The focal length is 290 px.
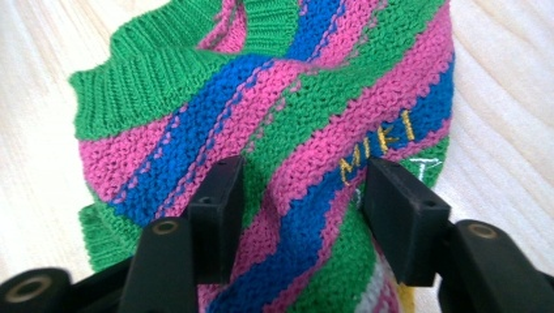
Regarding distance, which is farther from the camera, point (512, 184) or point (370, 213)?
point (512, 184)

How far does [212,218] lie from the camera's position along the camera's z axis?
0.062m

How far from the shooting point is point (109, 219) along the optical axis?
8.7 centimetres

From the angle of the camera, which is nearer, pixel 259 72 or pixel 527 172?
pixel 259 72

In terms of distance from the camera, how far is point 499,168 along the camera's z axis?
112 mm

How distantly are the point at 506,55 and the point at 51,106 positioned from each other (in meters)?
0.204

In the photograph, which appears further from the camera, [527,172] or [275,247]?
[527,172]

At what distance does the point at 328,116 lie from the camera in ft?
0.256

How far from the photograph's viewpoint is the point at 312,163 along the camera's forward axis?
0.078 m

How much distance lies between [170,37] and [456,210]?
0.127m

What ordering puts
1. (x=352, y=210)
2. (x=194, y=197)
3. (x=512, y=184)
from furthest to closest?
(x=512, y=184), (x=352, y=210), (x=194, y=197)

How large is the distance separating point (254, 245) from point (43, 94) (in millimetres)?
130

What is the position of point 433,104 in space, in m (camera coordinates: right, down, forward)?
(0.048, -0.016, 0.086)

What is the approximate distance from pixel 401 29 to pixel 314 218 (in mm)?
65

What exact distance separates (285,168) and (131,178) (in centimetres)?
4.7

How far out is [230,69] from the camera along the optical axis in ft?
0.273

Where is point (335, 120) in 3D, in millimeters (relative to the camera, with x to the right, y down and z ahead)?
(16, -10, 78)

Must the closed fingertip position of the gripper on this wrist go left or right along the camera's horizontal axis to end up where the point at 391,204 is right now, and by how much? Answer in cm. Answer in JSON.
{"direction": "right", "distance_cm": 2.1}

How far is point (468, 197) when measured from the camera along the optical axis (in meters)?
0.112

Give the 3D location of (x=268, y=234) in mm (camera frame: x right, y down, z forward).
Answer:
(-2, 22, 80)

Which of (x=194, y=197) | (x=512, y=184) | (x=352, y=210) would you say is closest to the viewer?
(x=194, y=197)

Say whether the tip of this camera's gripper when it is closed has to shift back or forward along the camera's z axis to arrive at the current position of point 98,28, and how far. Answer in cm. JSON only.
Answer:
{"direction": "forward", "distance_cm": 2.4}

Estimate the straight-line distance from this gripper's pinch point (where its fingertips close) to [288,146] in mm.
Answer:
34

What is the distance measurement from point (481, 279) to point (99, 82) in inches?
4.48

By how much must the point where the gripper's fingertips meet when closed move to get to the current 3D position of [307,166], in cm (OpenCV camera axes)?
(0.0, -0.4, -3.4)

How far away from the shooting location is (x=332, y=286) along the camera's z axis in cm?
7.3

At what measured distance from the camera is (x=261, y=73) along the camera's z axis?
0.081 m
